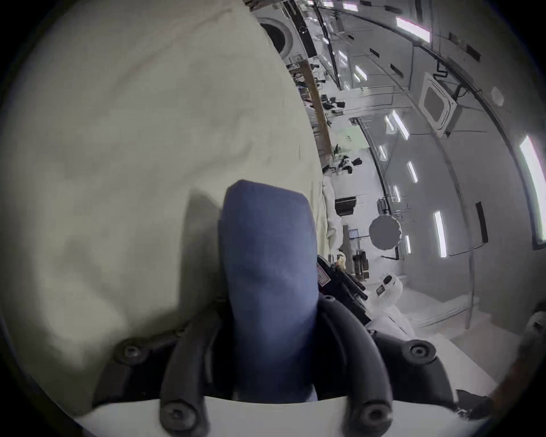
Operator: Next, the distance between the surface at (x=340, y=134) and the surface at (x=241, y=143).
1: 2.524m
2: 8.990m
3: 3.854m
4: 5.886m
Robot: 4: 5.886m
Operator: Next, the distance between the surface at (x=197, y=155) and the surface at (x=398, y=271).
1: 8.324m
2: 14.332m
Robot: 1: 8.324m
Operator: Next, the distance between the surface at (x=318, y=177) and the surface at (x=410, y=157).
1: 2.429m
2: 5.230m
3: 7.675m
4: 3.565m
Robot: 3: 7.675m
Operator: From where this photo was taken, how far away is the surface at (x=398, y=271)?
1: 10.557m
2: 5.643m
Robot: 2: 5.643m
Operator: I'd like the distance from the camera to the surface at (x=197, y=155).
1: 0.129m
2: 0.079m
3: 0.048m
4: 0.029m
Robot: 2: 0.079m
Operator: Depth reading at the surface at (x=340, y=134)?
1: 4.748m
2: 2.984m
Robot: 1: 4.748m
Operator: Find the depth of the surface at (x=318, y=177).
1: 0.575m
2: 0.992m
Robot: 1: 0.575m
